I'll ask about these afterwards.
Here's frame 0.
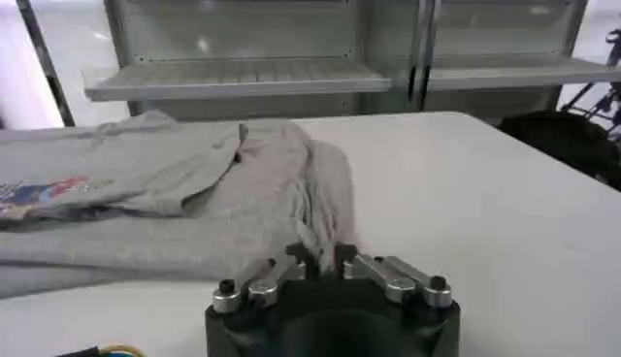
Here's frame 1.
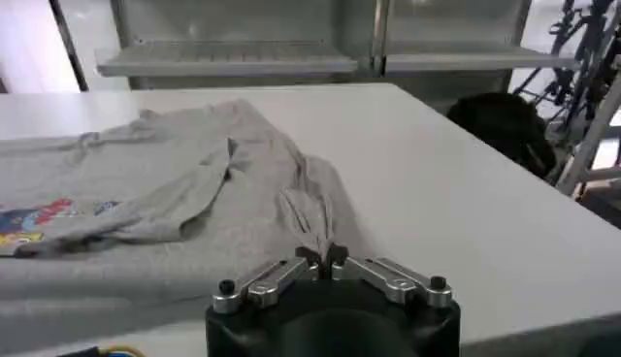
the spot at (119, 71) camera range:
3.5 feet.
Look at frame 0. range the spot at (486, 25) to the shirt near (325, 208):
4.9 feet.
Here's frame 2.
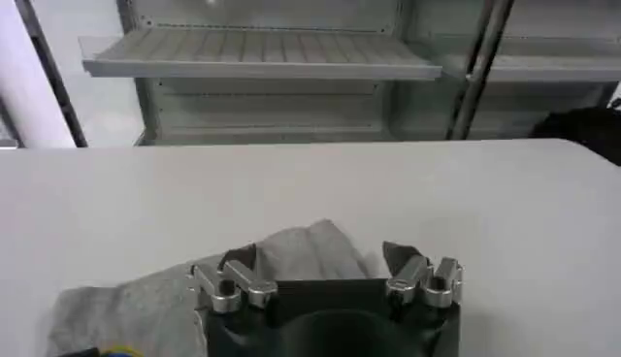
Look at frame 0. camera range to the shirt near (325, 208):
0.9 feet.
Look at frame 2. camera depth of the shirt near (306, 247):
0.7 feet.
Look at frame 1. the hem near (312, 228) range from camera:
0.8 feet.
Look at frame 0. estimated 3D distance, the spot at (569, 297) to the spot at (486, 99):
5.0 feet.
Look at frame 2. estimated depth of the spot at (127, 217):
0.8 feet.
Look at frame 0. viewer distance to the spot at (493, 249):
0.7 feet.
